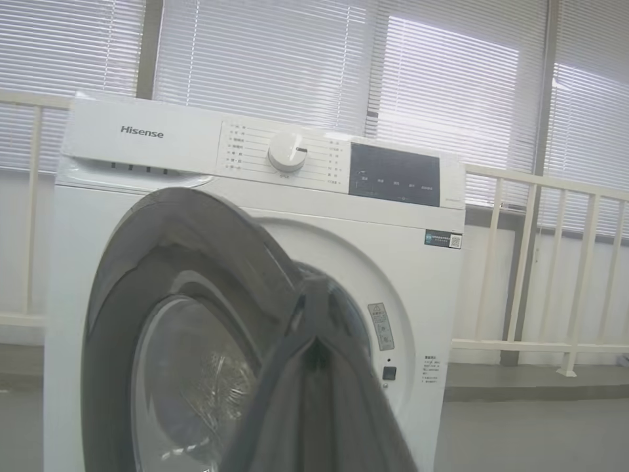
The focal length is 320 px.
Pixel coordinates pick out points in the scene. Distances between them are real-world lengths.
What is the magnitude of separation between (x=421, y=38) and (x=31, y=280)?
68.18 inches

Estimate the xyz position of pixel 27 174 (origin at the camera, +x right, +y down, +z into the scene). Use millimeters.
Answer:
(-980, -209, 1099)

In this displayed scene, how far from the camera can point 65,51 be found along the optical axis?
3.707 feet

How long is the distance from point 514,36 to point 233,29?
3.898ft

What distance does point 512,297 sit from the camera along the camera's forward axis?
4.705 feet

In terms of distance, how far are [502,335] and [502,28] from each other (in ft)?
4.488

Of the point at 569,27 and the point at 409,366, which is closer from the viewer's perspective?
the point at 409,366

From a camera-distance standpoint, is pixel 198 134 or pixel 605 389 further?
pixel 605 389

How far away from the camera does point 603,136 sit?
4.680 feet

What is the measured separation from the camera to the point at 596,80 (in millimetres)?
1396

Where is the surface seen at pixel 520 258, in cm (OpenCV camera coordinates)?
(89.9, 10.2, 139.3)

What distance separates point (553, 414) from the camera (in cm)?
124.5

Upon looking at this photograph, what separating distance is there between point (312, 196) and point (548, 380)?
1576 millimetres

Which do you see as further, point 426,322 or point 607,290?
point 607,290

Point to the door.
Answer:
[182, 262]

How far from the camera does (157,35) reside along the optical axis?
117.3cm

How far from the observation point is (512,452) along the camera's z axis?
1.020m

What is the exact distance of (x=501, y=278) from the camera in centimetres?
143.3
